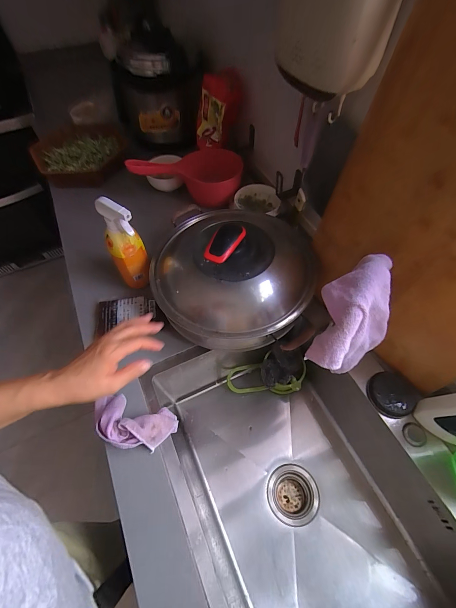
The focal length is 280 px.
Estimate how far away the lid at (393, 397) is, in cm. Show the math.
Edges: (372, 375), (411, 414)
Real size ≈ 10.3 cm
Size in the image = √((411 - 372)² + (414 - 375)²) = 55 px
Depth = focal length · real size / size in the image = 280 · 10.3 / 55 = 52.4 cm
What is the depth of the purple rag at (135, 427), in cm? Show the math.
Edges: (95, 406), (177, 431)
Real size ≈ 15.0 cm
Size in the image = √((177 - 95)² + (431 - 406)²) = 86 px
Depth = focal length · real size / size in the image = 280 · 15.0 / 86 = 48.8 cm
